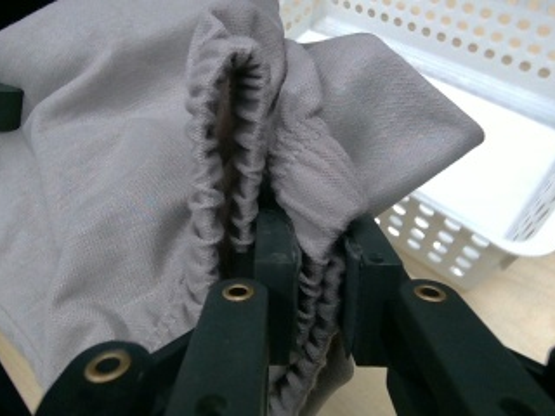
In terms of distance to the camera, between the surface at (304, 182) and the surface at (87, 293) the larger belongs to the surface at (87, 293).
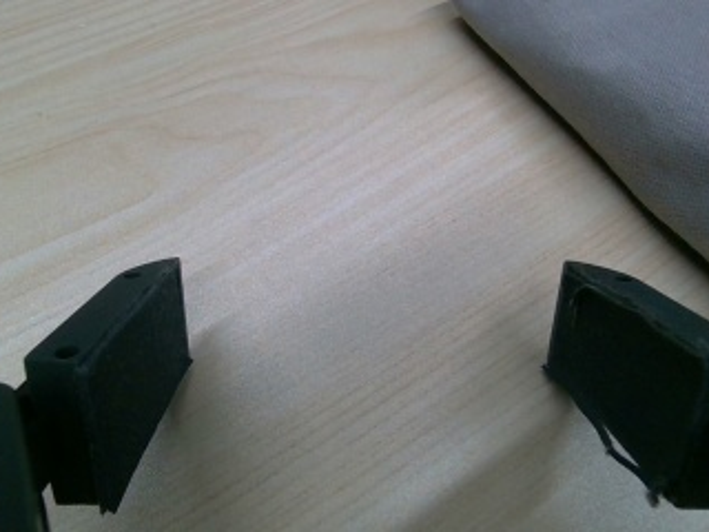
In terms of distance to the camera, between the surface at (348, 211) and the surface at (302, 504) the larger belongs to the surface at (348, 211).
